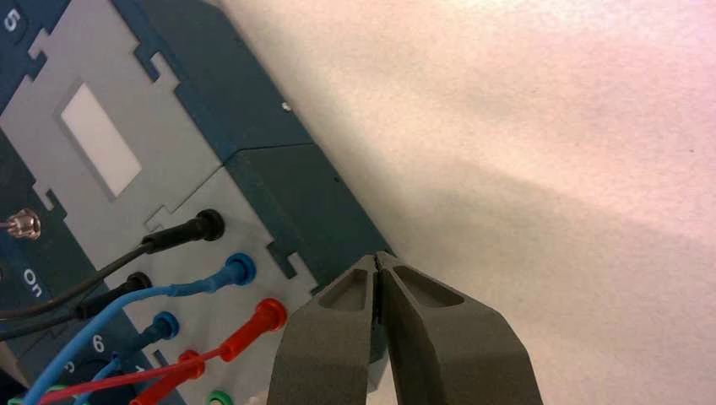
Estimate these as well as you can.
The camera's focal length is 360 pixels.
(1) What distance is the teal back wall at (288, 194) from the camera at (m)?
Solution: 0.153
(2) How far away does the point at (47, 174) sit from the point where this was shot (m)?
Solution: 0.183
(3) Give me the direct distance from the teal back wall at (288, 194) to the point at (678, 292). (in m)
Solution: 0.194
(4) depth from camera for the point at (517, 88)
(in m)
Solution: 0.182
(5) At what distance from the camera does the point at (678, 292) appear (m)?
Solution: 0.175
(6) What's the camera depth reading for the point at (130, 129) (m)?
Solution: 0.160
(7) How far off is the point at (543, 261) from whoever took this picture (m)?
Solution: 0.192
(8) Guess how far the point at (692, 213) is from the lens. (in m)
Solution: 0.168
